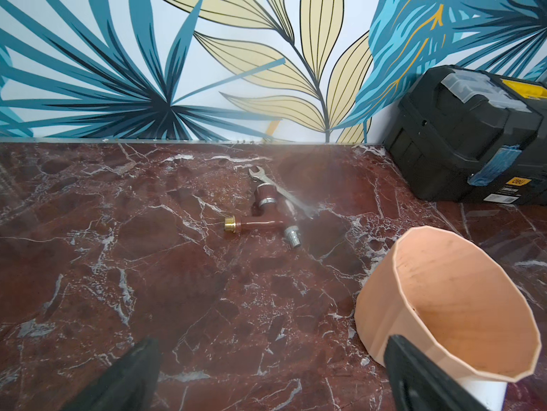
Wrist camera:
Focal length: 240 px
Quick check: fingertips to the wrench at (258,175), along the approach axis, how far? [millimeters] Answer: 352 mm
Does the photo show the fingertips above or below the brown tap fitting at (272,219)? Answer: below
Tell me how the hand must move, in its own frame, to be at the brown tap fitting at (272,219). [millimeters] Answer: 3 mm right, 87 mm down and 256 mm forward
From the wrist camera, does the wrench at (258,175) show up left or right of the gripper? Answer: left
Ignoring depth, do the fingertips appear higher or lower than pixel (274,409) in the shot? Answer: higher
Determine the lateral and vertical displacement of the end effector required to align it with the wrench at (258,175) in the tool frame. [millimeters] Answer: 22 mm left and 54 mm down
